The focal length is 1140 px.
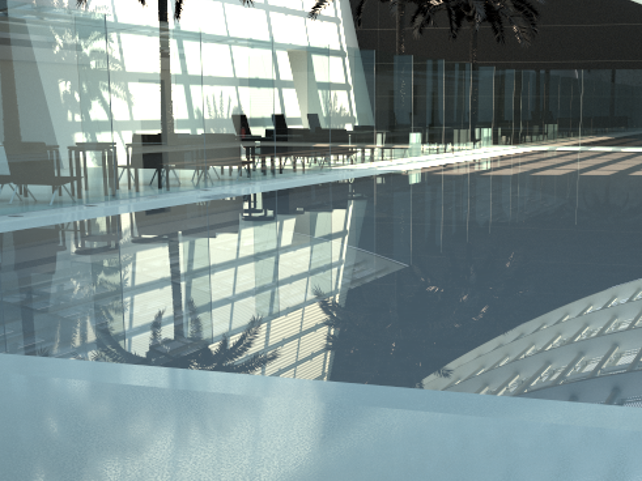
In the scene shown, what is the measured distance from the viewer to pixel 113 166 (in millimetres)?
17578

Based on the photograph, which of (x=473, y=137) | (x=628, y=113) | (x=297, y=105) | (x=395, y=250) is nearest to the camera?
(x=395, y=250)

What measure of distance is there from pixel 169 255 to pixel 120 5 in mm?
20103

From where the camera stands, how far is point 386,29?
4509 cm

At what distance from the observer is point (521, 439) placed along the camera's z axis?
475 cm

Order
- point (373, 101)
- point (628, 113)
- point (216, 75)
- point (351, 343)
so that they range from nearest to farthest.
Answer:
point (351, 343), point (216, 75), point (373, 101), point (628, 113)

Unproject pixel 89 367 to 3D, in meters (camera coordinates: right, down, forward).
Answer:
(-1.28, 0.71, 6.39)

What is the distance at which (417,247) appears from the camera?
1198 cm

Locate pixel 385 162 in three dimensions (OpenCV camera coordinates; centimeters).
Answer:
(160, -187, 2872)

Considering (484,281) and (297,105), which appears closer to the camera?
(484,281)

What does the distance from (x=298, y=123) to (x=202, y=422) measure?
18994mm

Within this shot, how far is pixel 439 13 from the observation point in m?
44.2

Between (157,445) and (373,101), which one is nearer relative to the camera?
(157,445)

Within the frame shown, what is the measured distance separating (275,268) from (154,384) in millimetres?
4586

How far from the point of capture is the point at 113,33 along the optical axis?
57.6 ft

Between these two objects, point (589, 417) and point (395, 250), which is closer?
point (589, 417)

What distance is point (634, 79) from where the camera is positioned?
4040cm

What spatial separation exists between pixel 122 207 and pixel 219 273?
6961 mm

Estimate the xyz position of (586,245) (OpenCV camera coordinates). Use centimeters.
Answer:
(283, 5, 1215)

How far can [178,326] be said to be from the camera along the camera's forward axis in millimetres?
7678

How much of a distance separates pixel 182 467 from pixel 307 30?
124ft

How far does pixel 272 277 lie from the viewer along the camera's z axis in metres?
9.88

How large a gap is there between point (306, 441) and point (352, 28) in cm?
4154
